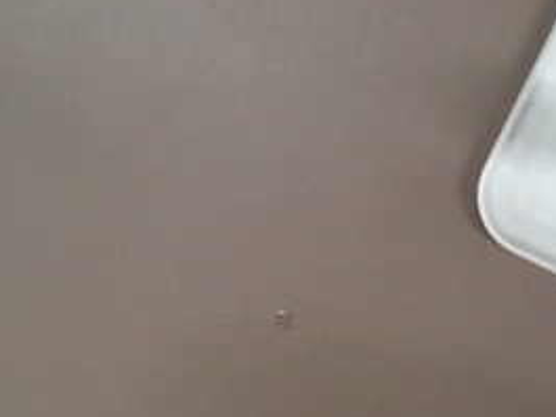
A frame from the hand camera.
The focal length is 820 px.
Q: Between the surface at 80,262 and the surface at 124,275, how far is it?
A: Roughly 2.5 centimeters.
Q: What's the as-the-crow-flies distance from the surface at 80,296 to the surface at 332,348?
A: Around 14.7 centimeters.
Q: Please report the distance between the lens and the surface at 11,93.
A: Close to 47.5 centimeters.
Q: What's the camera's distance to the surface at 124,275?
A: 48.2 centimeters from the camera.
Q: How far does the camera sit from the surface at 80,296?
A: 48.6 centimeters.
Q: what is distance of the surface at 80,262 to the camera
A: That's 48.3 centimeters.
